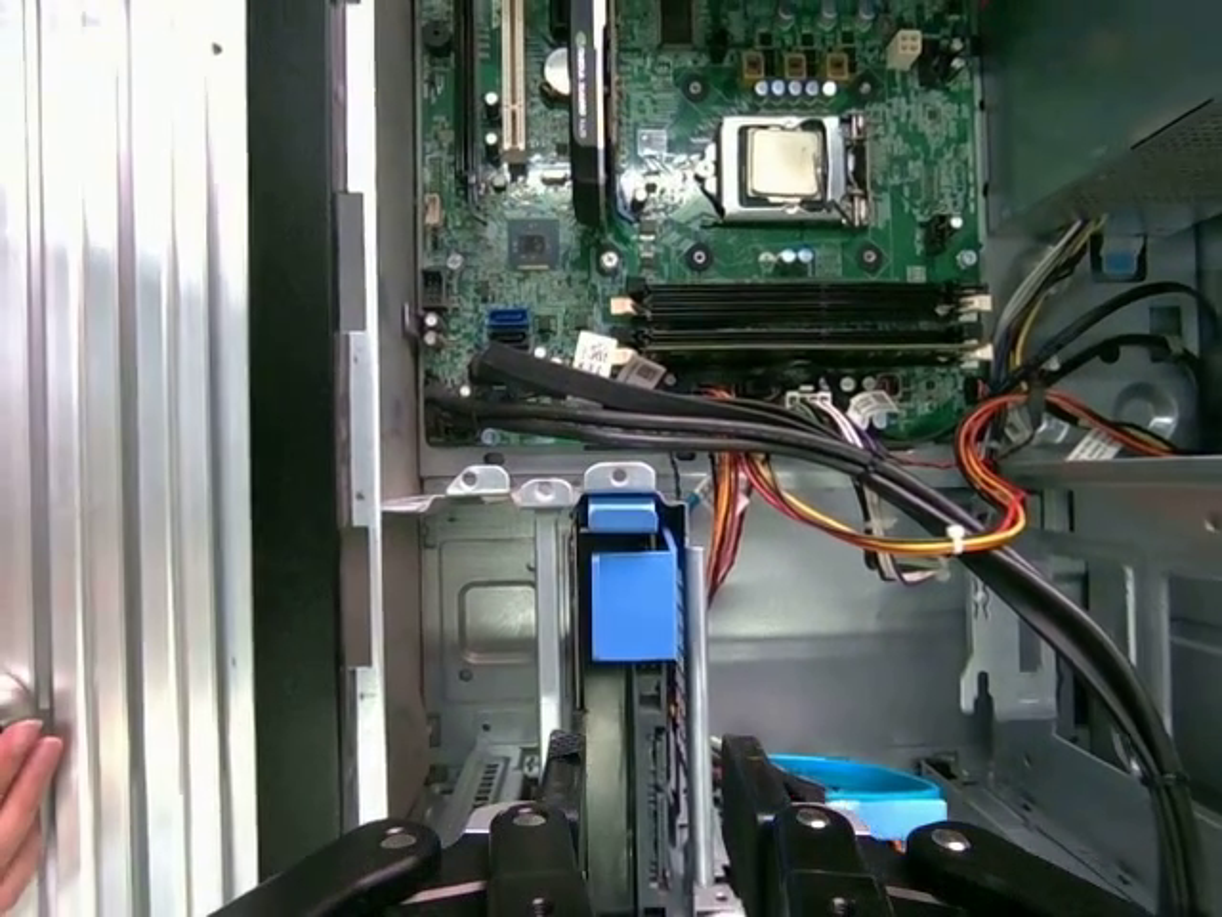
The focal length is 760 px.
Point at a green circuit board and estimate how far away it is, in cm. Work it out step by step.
Location: (676, 90)
Opposite edges: (422, 193), (976, 193)
Size in the image = 976 - 422 = 554 px
Real size ≈ 24.2 cm
Depth = focal length × real size / size in the image = 760 × 24.2 / 554 = 33.2 cm
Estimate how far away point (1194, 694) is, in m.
0.220
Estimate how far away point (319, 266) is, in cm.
16.5
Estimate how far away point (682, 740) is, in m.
0.195
